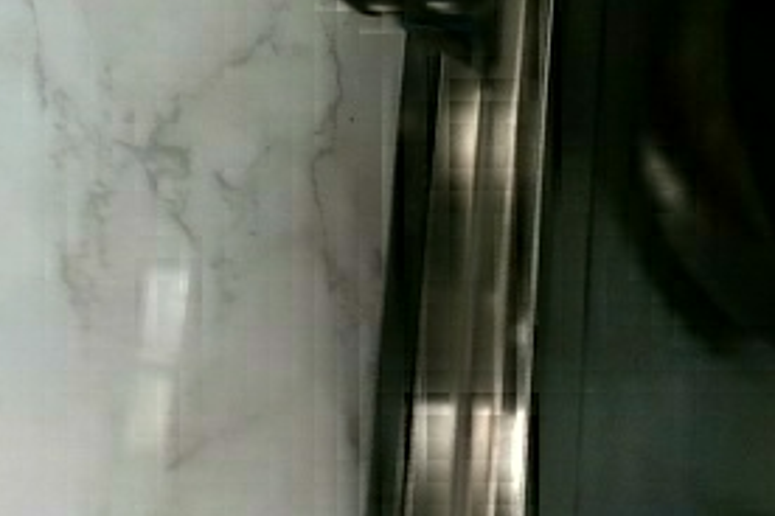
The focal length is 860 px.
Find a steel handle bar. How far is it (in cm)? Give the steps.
Location: (478, 270)
Edges: (425, 254), (537, 261)
Apparent size = √((537 − 425)² + (261 − 254)²) = 112 px
True size ≈ 3.0 cm
Distance from the camera = focal length × true size / apparent size = 860 × 3.0 / 112 = 23.0 cm
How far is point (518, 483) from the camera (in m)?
0.226
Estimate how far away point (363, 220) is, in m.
0.258
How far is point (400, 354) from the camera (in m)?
0.221
